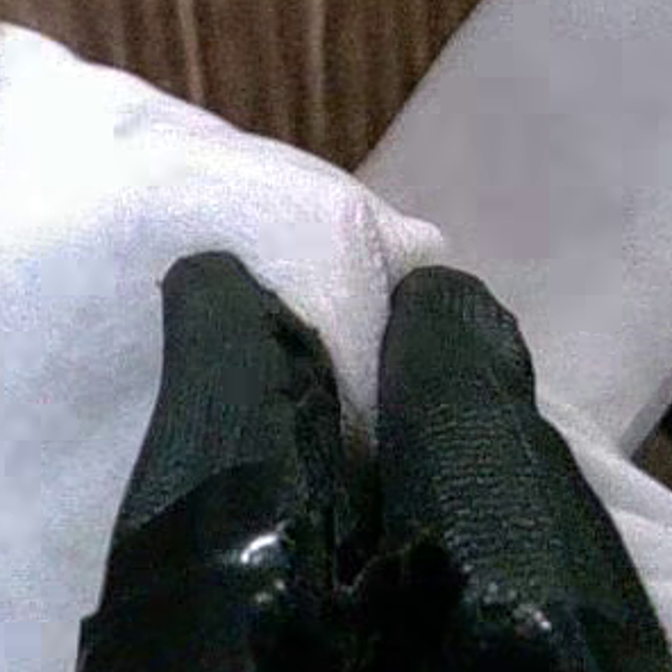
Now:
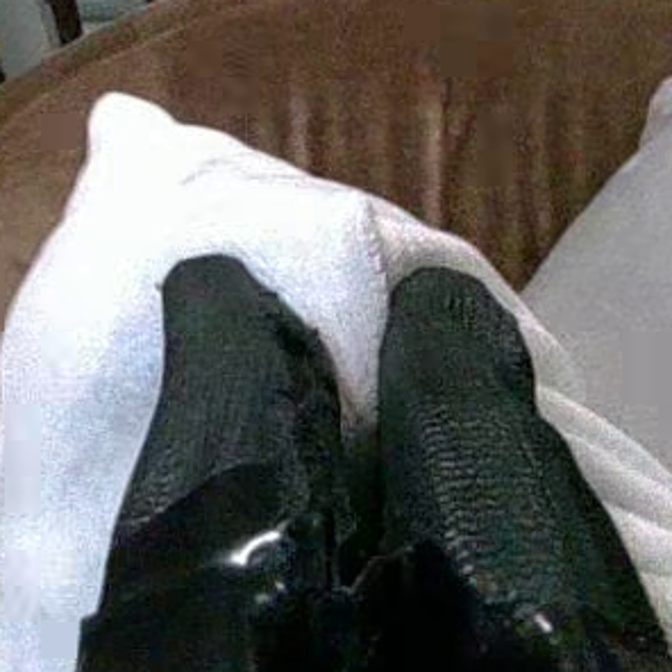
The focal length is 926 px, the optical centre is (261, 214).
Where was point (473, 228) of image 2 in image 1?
[355, 63]
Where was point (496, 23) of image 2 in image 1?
out of view
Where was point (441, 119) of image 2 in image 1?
out of view
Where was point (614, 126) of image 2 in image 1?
out of view
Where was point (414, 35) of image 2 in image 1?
out of view
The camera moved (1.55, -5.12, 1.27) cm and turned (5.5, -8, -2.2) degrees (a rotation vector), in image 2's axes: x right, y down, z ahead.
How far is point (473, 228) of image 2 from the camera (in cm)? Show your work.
In image 1: (355, 63)
Lens distortion: small
With the camera's turn undone = (355, 63) rotated by (-5.5, 8, 2.2) degrees = (491, 157)
Disparity in y = 157 − 228 = -71 px
Pixels from centre = 157 − 214 = -57 px
Depth = (focal length × move down − pixels from centre × move ahead) / disparity = (926 × (-5.12) − (-57) × 1.27) / (-71) = (-4741.12 − (-72.39)) / (-71) = -4668.73 / (-71) = 65.8 cm
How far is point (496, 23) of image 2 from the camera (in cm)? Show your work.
In image 1: out of view, so can't triangulate
Estimated depth ≈ 66.0 cm
